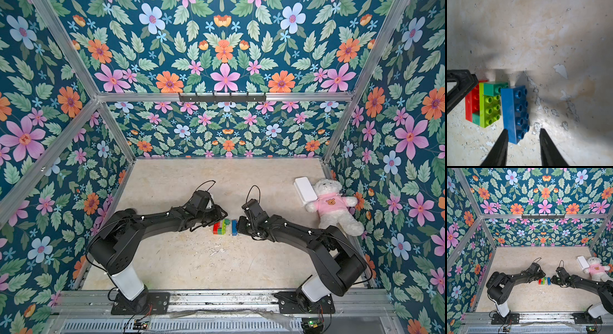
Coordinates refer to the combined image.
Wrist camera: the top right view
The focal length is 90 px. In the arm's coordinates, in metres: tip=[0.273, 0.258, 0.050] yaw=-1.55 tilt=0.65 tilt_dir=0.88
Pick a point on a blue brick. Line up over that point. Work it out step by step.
Blue brick: pixel (513, 112)
Where the gripper would land: (535, 118)
Gap right in the picture ≈ -0.014 m
Gap up in the picture ≈ 0.016 m
Picture right, in the arm's axes = (cos(yaw), sin(yaw)) = (cos(-1.55), sin(-1.55)) = (0.021, -1.000)
Picture up, in the arm's axes = (-sin(yaw), cos(yaw)) = (1.000, 0.021)
Move = gap right × picture right + gap up × picture up = -0.014 × (0.021, -1.000) + 0.016 × (1.000, 0.021) = (0.016, 0.014) m
Target = tip + move = (0.273, 0.258) + (0.016, 0.014) = (0.289, 0.272) m
Length of the move = √(0.016² + 0.014²) = 0.021 m
Lined up before the move (within 0.02 m)? 0.021 ≥ 0.02, so no
